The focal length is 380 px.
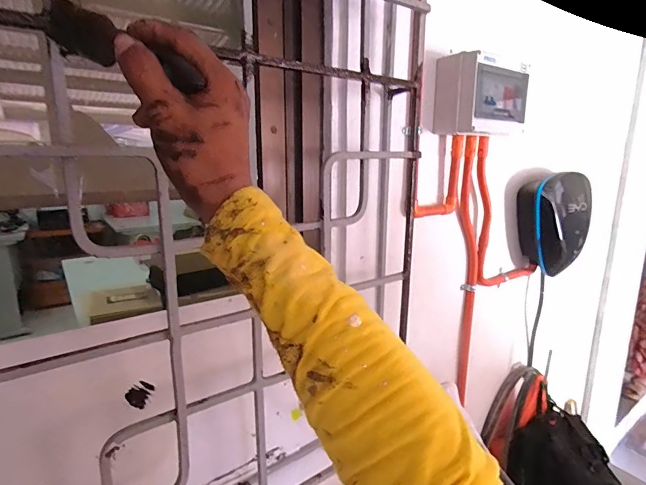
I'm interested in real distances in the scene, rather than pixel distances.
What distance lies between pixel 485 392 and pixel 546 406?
19.4cm

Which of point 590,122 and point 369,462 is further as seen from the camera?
point 590,122

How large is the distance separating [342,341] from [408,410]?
0.171ft

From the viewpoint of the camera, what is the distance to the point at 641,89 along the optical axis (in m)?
1.586

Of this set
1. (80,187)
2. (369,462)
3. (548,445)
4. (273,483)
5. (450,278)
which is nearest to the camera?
(369,462)

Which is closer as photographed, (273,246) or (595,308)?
(273,246)

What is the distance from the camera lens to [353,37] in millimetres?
675

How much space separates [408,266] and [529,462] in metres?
0.936

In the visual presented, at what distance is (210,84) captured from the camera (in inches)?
9.72

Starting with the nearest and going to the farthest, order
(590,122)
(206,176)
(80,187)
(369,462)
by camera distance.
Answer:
(369,462)
(206,176)
(80,187)
(590,122)

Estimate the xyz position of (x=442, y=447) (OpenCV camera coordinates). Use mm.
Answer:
(65, 111, 206)

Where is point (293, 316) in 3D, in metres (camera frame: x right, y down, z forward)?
(-0.018, 0.047, 0.238)

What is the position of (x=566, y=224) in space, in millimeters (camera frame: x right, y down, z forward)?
(705, -53, 1100)

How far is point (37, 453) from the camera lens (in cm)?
49.2

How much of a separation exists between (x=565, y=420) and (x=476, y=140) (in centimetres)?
94.1

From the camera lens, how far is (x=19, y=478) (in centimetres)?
48.0

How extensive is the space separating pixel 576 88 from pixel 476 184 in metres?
1.102

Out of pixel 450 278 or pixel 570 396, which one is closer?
pixel 450 278

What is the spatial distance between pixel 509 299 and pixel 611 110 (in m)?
1.079

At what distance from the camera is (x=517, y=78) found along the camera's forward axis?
33.04 inches

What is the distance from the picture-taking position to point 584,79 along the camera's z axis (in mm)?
1618

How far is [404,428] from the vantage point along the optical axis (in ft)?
0.693

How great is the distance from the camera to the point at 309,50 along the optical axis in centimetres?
68.1
